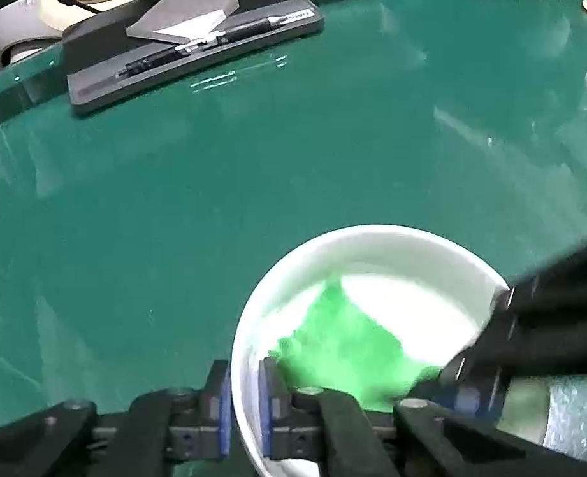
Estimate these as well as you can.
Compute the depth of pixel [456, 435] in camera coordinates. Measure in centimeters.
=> 8.4
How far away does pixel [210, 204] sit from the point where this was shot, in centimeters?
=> 29.3
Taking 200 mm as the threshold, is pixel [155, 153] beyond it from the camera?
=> Yes
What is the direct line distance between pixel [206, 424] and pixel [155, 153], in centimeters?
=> 26.1
